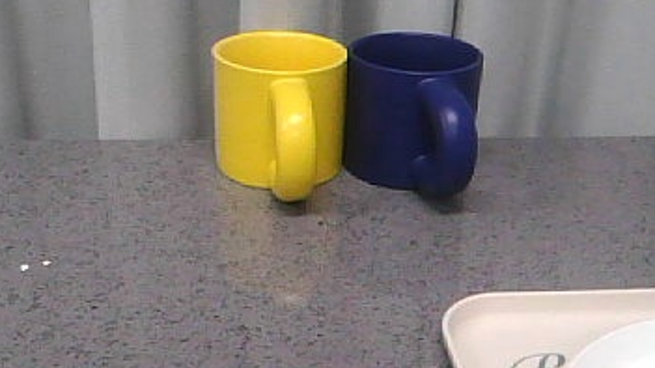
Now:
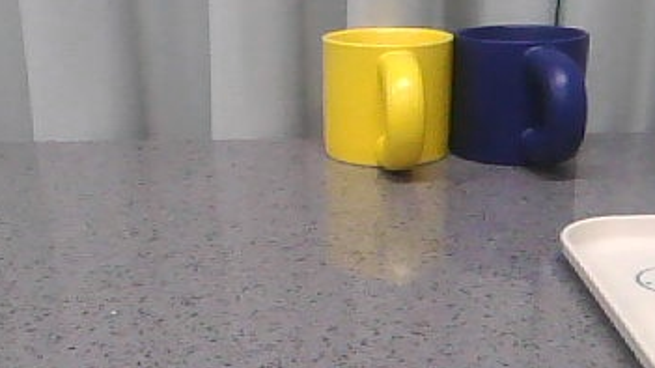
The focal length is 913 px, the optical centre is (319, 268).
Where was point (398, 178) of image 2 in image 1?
[290, 209]
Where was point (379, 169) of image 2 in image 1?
[271, 193]
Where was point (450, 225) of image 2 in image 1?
[338, 285]
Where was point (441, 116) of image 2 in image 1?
[334, 135]
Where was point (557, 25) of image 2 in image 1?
[453, 34]
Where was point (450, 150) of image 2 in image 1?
[343, 166]
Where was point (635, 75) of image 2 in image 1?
[529, 79]
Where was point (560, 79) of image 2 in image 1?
[451, 117]
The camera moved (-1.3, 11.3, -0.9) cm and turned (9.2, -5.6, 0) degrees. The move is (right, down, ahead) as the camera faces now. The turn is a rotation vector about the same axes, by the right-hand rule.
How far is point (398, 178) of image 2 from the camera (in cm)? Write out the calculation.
In image 1: (290, 209)
Lens distortion: small
Corrected for the turn = (290, 209) rotated by (-9.2, 5.6, 0) degrees = (380, 356)
Parallax in y = 356 − 178 = 178 px
Pixels from centre = 356 − 268 = 88 px
Depth = (focal length × move down − pixels from centre × move ahead) / parallax = (913 × 11.3 − 88 × (-0.9)) / 178 = (10316.9 − (-79.2)) / 178 = 10396.1 / 178 = 58.4 cm
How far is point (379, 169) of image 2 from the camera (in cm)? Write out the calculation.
In image 1: (271, 193)
Lens distortion: small
Corrected for the turn = (271, 193) rotated by (-9.2, 5.6, 0) degrees = (361, 340)
Parallax in y = 340 − 169 = 171 px
Pixels from centre = 340 − 268 = 72 px
Depth = (focal length × move down − pixels from centre × move ahead) / parallax = (913 × 11.3 − 72 × (-0.9)) / 171 = (10316.9 − (-64.8)) / 171 = 10381.7 / 171 = 60.7 cm
